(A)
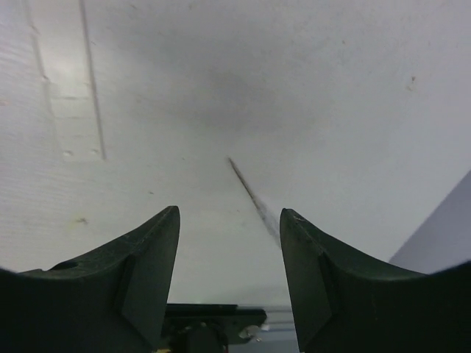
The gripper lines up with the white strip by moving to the left.
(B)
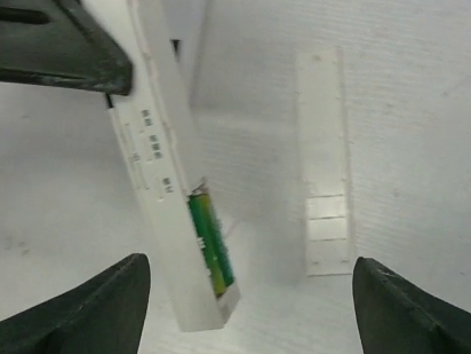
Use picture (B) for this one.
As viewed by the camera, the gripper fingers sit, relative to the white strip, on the left.
